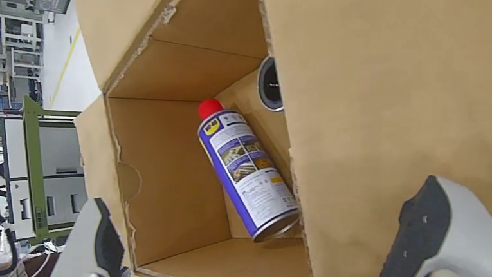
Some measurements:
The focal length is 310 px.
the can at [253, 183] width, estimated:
61 mm
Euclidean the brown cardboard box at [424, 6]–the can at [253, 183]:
246 mm
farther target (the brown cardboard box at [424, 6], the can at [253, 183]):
the can
